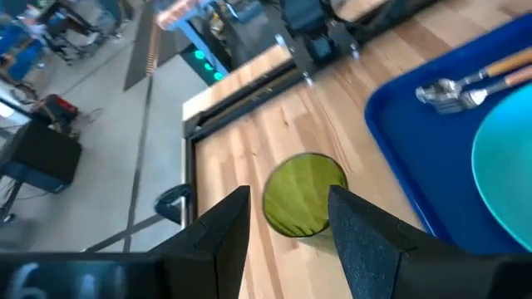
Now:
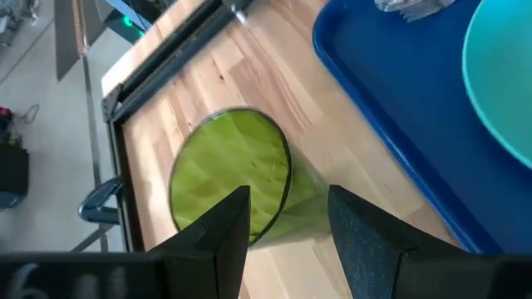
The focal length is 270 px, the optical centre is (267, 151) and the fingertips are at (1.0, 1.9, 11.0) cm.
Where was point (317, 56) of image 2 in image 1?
[366, 122]
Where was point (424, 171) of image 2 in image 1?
[431, 218]
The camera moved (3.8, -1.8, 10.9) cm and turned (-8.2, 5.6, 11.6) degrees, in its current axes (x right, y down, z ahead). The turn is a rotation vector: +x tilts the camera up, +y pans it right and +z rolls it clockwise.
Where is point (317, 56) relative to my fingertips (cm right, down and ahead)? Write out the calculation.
In image 1: (366, 122)
Lens distortion: small
Corrected for the turn = (366, 122) rotated by (8.2, -5.6, -11.6) degrees = (328, 67)
Shift in x = 328 - 317 = 11 px
Pixels from centre = 328 - 267 = 61 px
Depth = (focal length * move right - pixels from centre * move ahead) / shift = (270 * 3.8 - 61 * 10.9) / 11 = (1026 - 664.9) / 11 = 361.1 / 11 = 32.8 cm
Right of the camera = (x - centre x) * depth / focal length = (317 - 267) * 32.8 / 270 = 6.1 cm
Down from the camera = (y - centre y) * depth / focal length = (56 - 151) * 32.8 / 270 = -11.5 cm
Offset = (right, down, depth) - fingertips = (6.1, -11.5, 32.8) - (1.0, 1.9, 11.0) = (5.1, -13.4, 21.8) cm
Is that point where the fingertips would close? no
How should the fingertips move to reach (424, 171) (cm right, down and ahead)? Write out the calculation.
In image 1: (431, 218)
Lens distortion: small, but there's too little parallax to triangulate reliably
Depth by eye ~ 24.3 cm
Right of the camera = (x - centre x) * depth / focal length = (424 - 267) * 24.3 / 270 = 14.1 cm
Down from the camera = (y - centre y) * depth / focal length = (171 - 151) * 24.3 / 270 = 1.8 cm
Offset = (right, down, depth) - fingertips = (14.1, 1.8, 24.3) - (1.0, 1.9, 11.0) = (13.1, -0.1, 13.3) cm
Is that point where the fingertips would close? no
